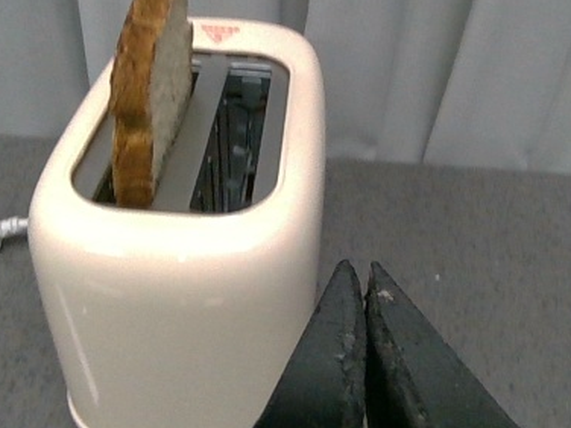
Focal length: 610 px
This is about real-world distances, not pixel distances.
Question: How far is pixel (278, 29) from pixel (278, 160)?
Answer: ~137 mm.

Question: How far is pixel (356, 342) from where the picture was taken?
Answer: ~79 mm.

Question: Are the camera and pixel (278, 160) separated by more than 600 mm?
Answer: Nope.

